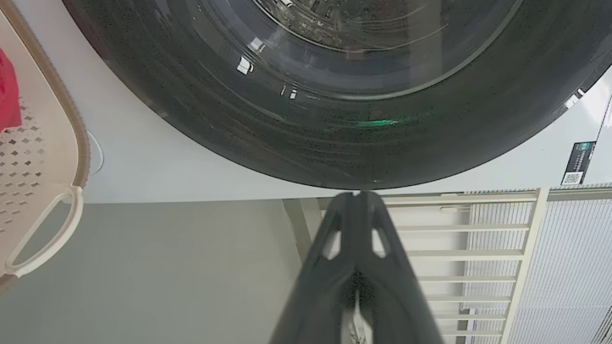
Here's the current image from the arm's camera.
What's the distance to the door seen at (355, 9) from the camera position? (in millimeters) It's 405 mm away.
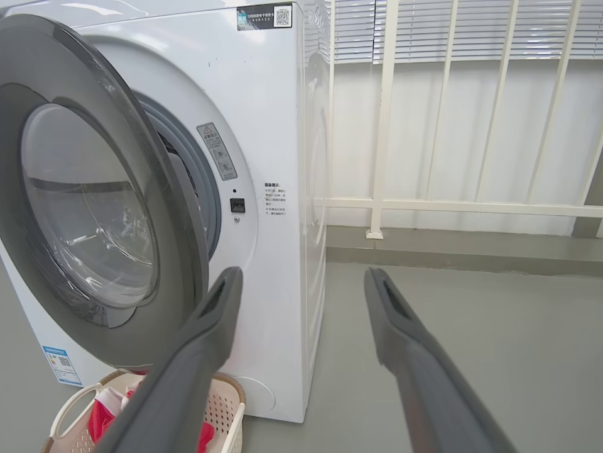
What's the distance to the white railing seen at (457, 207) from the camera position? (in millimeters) It's 1347 mm away.
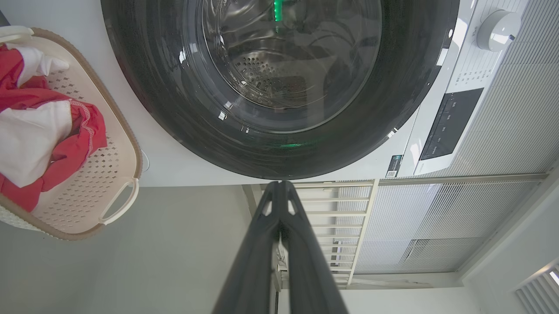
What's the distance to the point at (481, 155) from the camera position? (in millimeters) It's 1511 mm away.
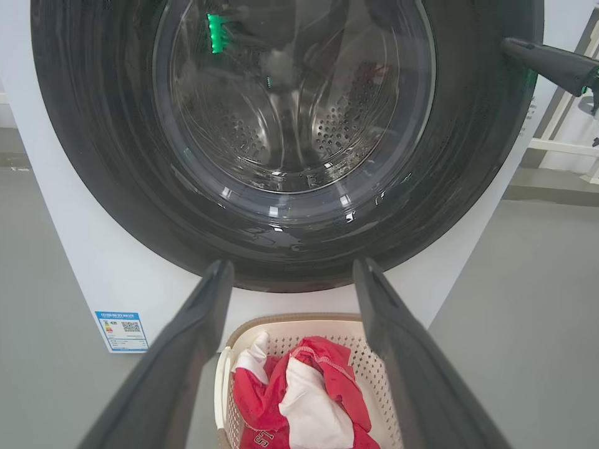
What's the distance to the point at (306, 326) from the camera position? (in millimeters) It's 500 mm away.
